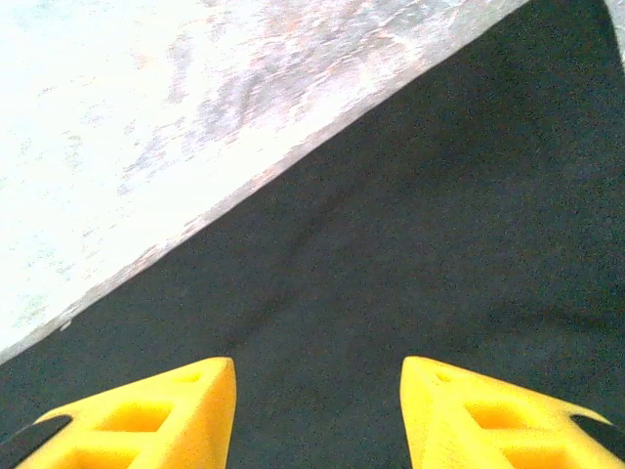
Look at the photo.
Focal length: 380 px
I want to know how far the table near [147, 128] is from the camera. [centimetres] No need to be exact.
Looks like 15 centimetres.
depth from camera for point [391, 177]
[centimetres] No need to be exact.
About 14 centimetres from the camera.
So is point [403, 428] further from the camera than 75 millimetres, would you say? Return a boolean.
true
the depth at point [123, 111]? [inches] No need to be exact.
It's about 6 inches away.
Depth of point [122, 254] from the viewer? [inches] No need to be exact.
7 inches from the camera.
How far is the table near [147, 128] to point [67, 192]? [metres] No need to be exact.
I get 0.05 metres.
